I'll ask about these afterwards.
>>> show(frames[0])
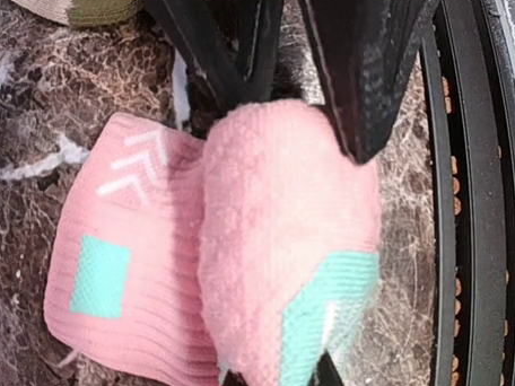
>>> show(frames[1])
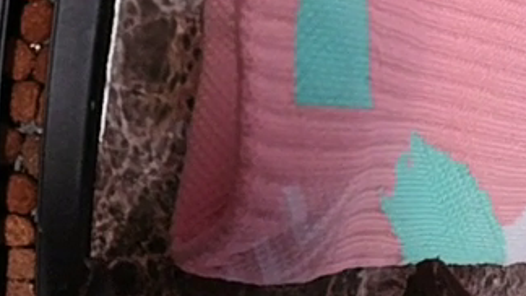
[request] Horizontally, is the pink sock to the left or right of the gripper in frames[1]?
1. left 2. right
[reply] 2
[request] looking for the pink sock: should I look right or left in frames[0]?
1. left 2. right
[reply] 1
